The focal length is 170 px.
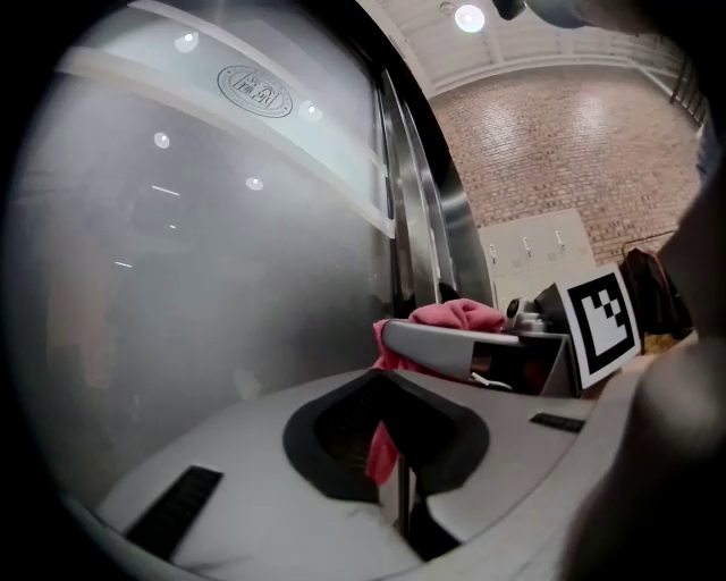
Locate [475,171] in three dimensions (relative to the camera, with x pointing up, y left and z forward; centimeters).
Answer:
(147.3, -135.4, 172.3)

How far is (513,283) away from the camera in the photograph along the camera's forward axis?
3.569ft

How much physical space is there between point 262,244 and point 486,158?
108.36 inches

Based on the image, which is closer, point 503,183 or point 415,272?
point 415,272

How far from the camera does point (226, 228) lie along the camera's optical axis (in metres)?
0.139

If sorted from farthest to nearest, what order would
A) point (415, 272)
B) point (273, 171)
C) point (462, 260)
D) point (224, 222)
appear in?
point (462, 260), point (415, 272), point (273, 171), point (224, 222)

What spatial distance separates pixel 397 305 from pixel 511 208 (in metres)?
2.052

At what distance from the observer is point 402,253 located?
346 millimetres

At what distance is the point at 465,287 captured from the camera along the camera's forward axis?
1147 millimetres

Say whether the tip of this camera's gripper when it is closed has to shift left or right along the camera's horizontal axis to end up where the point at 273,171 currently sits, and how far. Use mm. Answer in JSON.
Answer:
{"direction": "left", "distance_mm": 137}

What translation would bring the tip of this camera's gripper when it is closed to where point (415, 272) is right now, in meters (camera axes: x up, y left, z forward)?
(0.081, -0.080, 0.210)

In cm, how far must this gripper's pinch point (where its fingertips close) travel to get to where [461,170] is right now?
264.4

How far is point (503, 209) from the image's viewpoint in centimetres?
149.0

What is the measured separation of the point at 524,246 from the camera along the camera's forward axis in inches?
41.81

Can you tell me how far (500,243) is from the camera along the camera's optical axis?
1181 mm

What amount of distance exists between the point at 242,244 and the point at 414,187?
36.8 centimetres

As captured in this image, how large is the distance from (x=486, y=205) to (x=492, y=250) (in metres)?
0.798

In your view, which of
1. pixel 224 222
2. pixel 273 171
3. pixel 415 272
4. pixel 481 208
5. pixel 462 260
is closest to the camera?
pixel 224 222

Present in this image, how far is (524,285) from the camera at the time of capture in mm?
1032

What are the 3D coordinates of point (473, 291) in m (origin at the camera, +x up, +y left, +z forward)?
(-0.028, -0.748, 1.118)

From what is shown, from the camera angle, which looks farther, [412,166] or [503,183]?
[503,183]

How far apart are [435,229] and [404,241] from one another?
0.278m

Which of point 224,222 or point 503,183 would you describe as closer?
point 224,222

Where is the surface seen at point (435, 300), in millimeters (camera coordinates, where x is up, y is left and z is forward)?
(-23, -118, 295)

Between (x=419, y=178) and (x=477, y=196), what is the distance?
1929 mm

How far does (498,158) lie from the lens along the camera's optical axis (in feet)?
5.089
